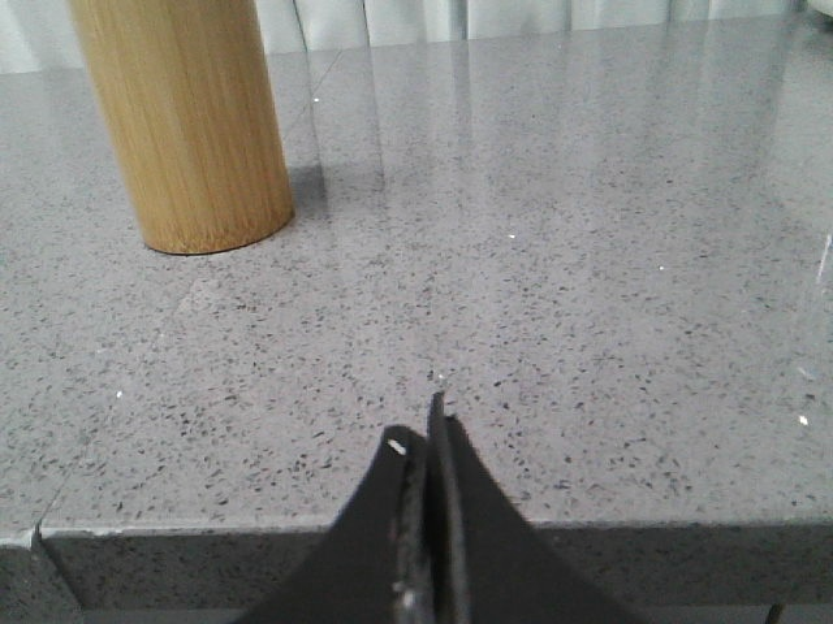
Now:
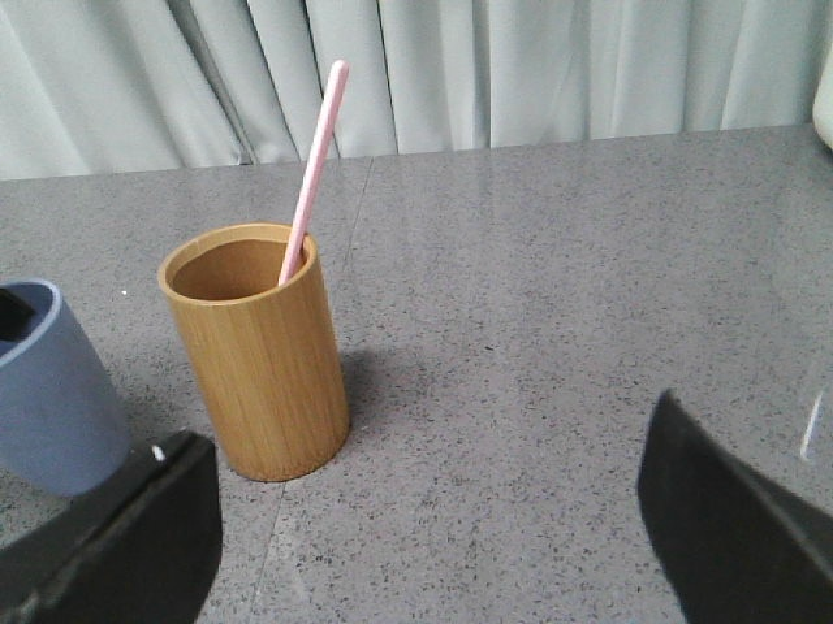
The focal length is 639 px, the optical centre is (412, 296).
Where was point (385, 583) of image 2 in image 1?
[319, 321]
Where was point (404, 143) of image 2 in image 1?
[375, 38]
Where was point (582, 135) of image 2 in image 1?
[563, 28]
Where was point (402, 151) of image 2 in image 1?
[373, 44]
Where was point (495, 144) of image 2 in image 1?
[472, 37]
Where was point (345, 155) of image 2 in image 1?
[312, 48]
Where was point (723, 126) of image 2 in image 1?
[710, 17]
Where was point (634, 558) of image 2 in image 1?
[620, 291]
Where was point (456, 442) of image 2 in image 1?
[414, 221]
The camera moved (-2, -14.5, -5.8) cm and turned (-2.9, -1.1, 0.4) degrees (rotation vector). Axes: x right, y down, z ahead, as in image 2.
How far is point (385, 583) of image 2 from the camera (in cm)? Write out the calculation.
Same point in image 1: (319, 321)
Lens distortion: small
Without the rotation = (319, 321) rotated by (2.9, 1.1, -0.4) degrees = (332, 289)
Shift in y = 289 - 583 = -294 px
Pixels from centre = 289 - 296 = -7 px
Depth = (focal length · move down - pixels from centre · move ahead) / shift = (639 · (-14.5) - (-7) · (-5.8)) / (-294) = (-9265.5 - 40.6) / (-294) = -9306.1 / (-294) = 31.7 cm
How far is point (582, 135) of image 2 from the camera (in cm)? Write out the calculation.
Same point in image 1: (563, 28)
Lens distortion: small
Without the rotation = (563, 28) rotated by (2.9, 1.1, -0.4) degrees = (578, -13)
Shift in y = -13 - 135 = -148 px
Pixels from centre = -13 - 296 = -309 px
Depth = (focal length · move down - pixels from centre · move ahead) / shift = (639 · (-14.5) - (-309) · (-5.8)) / (-148) = (-9265.5 - 1792.2) / (-148) = -11057.7 / (-148) = 74.7 cm
